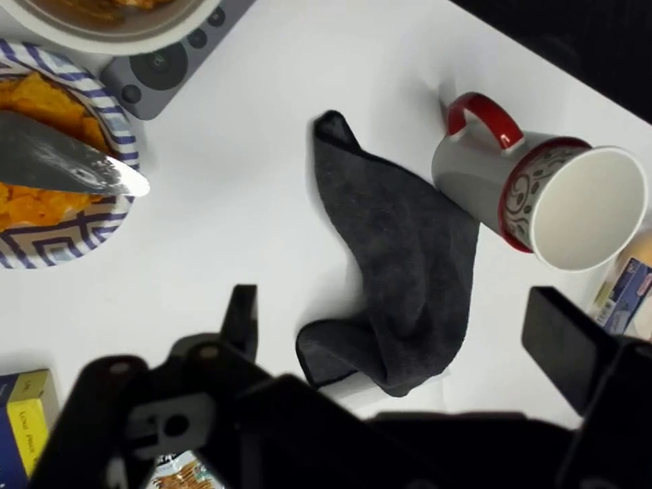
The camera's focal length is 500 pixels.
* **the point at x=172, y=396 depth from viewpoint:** 4 inches
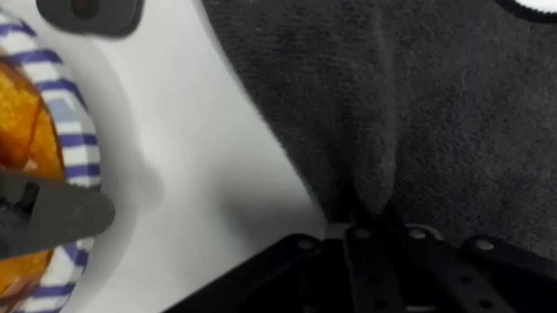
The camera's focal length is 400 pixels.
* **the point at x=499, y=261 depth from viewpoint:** 4 inches
